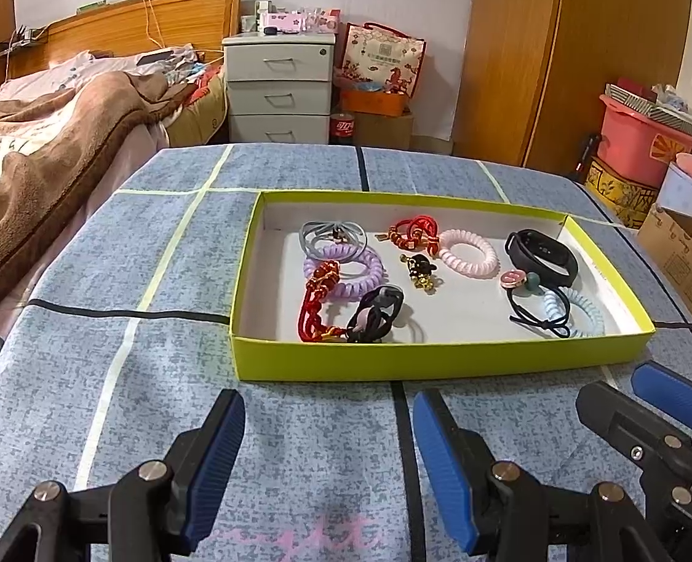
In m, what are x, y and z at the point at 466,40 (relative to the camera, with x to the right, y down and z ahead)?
(0.575, -1.131, 1.450)

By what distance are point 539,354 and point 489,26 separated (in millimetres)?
1518

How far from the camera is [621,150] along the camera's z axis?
83.6 cm

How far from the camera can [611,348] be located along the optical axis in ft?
0.652

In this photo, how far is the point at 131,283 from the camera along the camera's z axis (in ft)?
0.770

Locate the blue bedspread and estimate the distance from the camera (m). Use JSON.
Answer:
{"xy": [149, 399], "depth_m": 0.170}

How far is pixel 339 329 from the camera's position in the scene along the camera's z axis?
0.204 meters

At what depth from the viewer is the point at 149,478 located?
6.6cm

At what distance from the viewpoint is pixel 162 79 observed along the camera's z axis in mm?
1099

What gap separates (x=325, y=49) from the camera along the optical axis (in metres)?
1.131

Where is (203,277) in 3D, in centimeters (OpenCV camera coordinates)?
(-9.6, -0.3, 24.5)

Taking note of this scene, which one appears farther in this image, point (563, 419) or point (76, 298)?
point (76, 298)

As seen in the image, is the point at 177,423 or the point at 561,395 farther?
the point at 561,395

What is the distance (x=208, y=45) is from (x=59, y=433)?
1734mm

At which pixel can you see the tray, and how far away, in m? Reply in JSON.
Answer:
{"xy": [432, 356], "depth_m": 0.181}

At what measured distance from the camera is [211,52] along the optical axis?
137.6 centimetres

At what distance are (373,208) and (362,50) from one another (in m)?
1.445

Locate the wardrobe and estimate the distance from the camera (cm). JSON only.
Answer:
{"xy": [524, 18], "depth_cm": 89.6}

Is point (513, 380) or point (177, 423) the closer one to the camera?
point (177, 423)

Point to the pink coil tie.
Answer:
[467, 253]

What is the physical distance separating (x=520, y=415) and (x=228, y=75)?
137.2 cm
